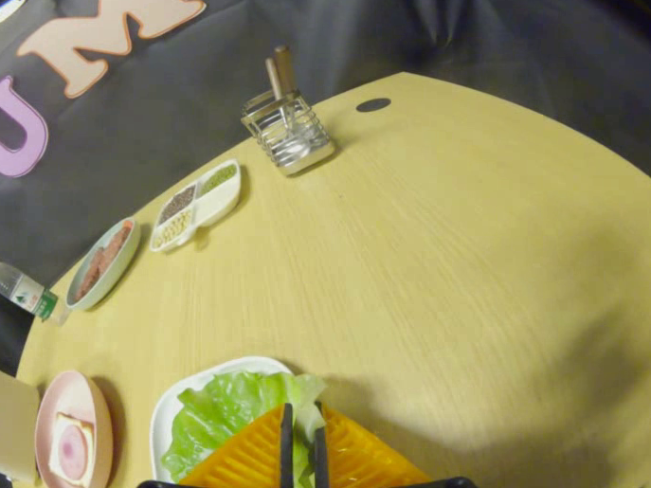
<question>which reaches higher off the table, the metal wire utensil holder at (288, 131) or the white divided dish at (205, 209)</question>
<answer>the metal wire utensil holder</answer>
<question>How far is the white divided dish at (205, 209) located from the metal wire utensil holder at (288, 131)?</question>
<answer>0.157 metres</answer>
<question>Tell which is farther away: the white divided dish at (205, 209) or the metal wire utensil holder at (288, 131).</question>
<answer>the white divided dish</answer>
